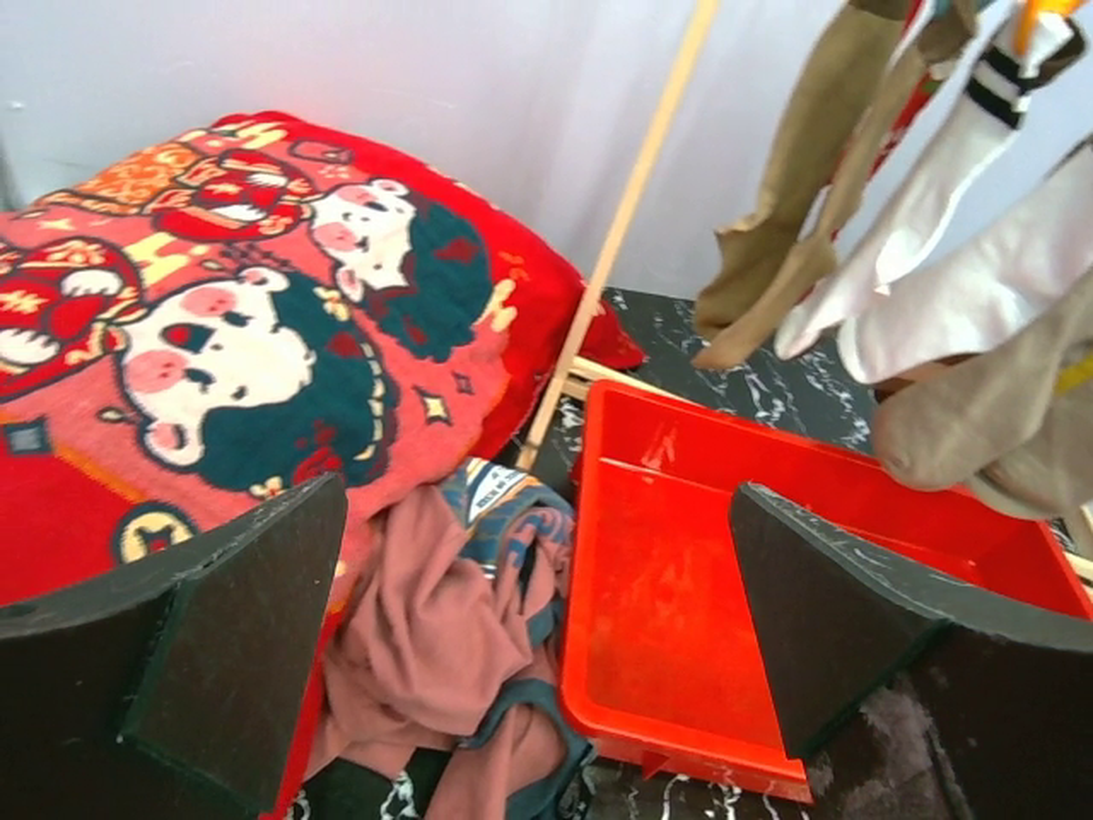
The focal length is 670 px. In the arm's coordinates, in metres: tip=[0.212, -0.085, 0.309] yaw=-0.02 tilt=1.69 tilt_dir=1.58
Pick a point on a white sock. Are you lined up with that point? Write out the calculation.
White sock: pixel (962, 306)
Going straight down, the gripper lands at: (441, 734)
Error right in the picture ≈ 0.314 m
Error up in the picture ≈ 0.291 m
Picture right, in the arm's axes = (cos(yaw), sin(yaw)) = (cos(-0.02), sin(-0.02)) = (1.000, -0.020)
Picture up, in the arm's axes = (-sin(yaw), cos(yaw)) = (0.020, 1.000)
Move = error right × picture right + error up × picture up = 0.314 × (1.000, -0.020) + 0.291 × (0.020, 1.000) = (0.320, 0.285) m
New position = tip + move = (0.212, -0.085) + (0.320, 0.285) = (0.532, 0.200) m
Distance to move = √(0.320² + 0.285²) = 0.429 m
Lined up (within 0.02 m)? 0.429 ≥ 0.02, so no
